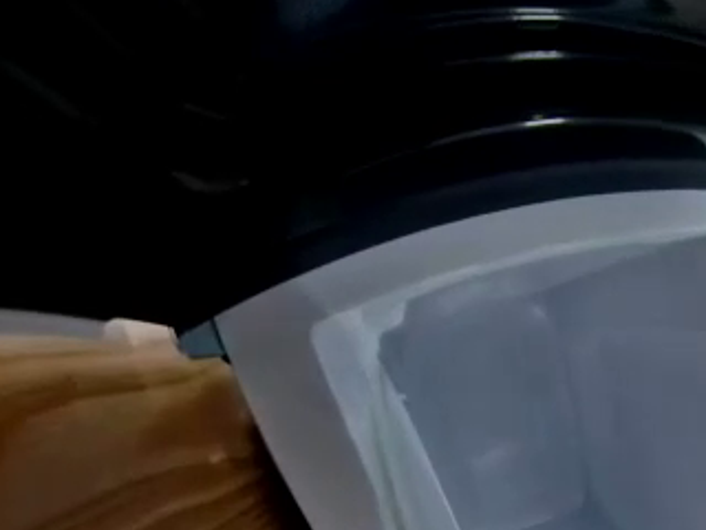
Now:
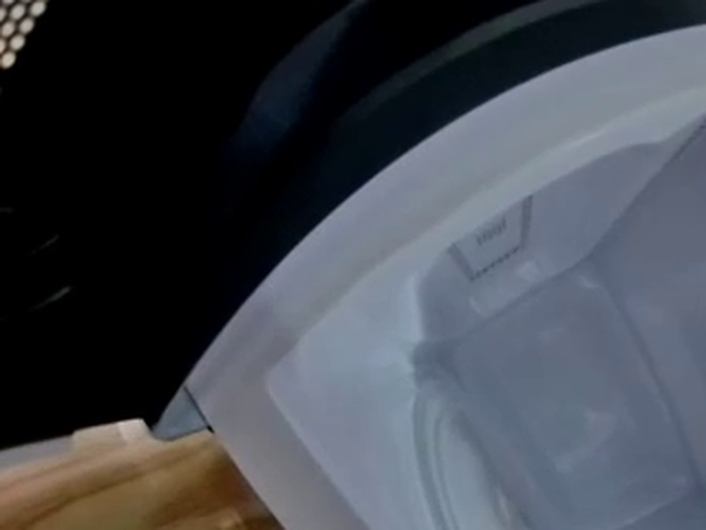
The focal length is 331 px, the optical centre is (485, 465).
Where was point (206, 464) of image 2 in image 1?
[197, 395]
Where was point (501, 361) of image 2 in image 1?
[445, 361]
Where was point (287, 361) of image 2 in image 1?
[342, 319]
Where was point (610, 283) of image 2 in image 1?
[556, 319]
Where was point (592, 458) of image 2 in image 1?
[505, 465]
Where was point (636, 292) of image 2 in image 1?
[577, 333]
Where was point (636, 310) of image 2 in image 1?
[572, 347]
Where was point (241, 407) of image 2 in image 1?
[276, 347]
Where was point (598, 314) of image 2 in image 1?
[539, 342]
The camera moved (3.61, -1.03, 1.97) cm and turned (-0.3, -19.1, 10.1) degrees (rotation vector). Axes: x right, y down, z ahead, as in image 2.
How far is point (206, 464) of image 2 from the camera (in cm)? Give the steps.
Match in image 1: (197, 395)
Lens distortion: too large to triangulate
Depth: about 9.9 cm
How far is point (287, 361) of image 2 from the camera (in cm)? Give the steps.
Match in image 1: (342, 319)
Lens distortion: too large to triangulate
Depth: about 8.1 cm
